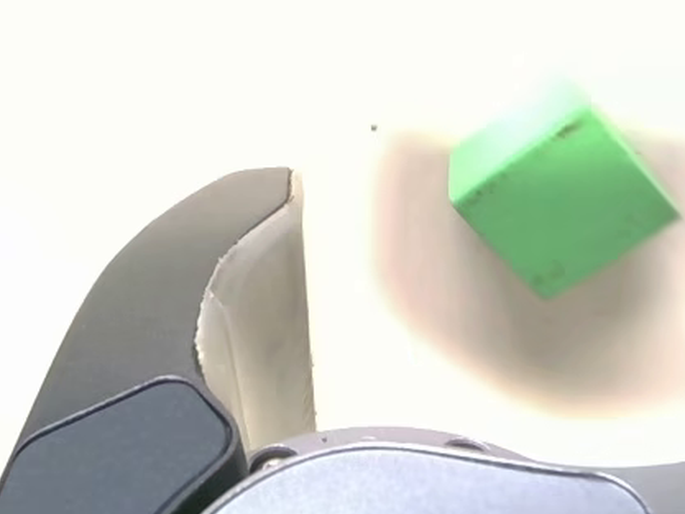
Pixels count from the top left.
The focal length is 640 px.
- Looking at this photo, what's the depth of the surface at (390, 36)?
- 18.7cm.
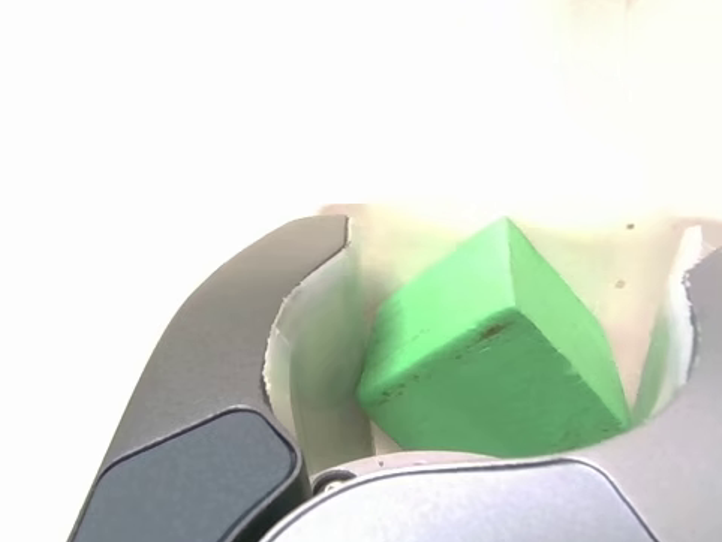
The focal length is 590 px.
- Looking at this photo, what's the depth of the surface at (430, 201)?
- 13.5cm.
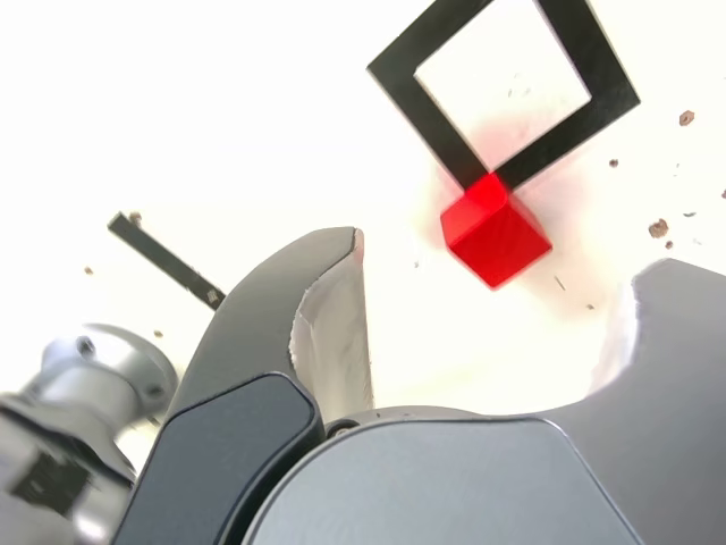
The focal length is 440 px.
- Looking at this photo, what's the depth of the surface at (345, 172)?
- 25.7cm.
